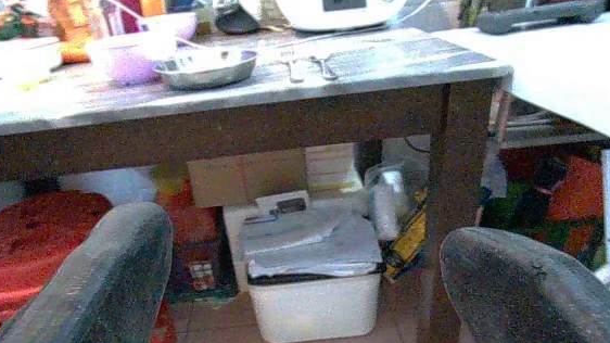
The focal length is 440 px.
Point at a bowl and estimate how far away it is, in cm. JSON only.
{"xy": [228, 71], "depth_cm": 59.2}
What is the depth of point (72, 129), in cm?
60.6
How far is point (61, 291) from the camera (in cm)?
6.7
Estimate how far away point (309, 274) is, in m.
1.030
